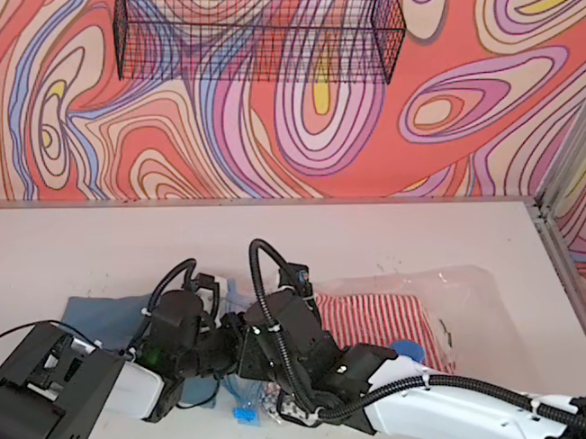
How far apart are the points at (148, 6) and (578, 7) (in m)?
0.64
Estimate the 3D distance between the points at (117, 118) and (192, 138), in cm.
13.6
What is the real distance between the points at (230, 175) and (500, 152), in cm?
48.8
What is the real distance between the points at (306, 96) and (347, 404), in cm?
63.6
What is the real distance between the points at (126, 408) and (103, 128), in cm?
58.7
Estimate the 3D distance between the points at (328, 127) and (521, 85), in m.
0.32
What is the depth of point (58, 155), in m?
1.19
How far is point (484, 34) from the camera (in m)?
1.02
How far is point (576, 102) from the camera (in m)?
1.11
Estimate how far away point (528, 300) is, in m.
1.10
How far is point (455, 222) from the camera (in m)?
1.26
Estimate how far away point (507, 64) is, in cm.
104.5
